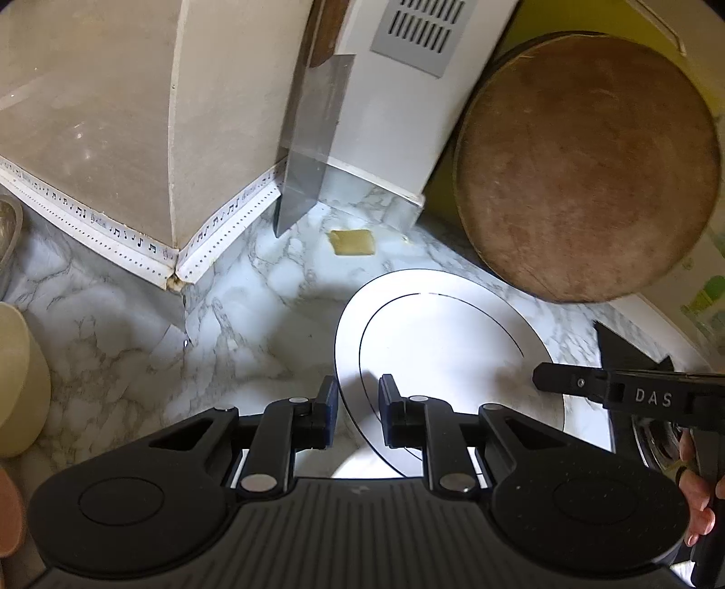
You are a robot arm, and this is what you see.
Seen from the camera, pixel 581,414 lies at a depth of 34 cm.
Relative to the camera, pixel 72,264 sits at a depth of 25 cm.
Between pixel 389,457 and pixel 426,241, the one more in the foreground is pixel 389,457.
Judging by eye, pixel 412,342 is 20 cm from the camera.
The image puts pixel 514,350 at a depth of 21 cm.
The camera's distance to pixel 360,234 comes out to 38 cm.
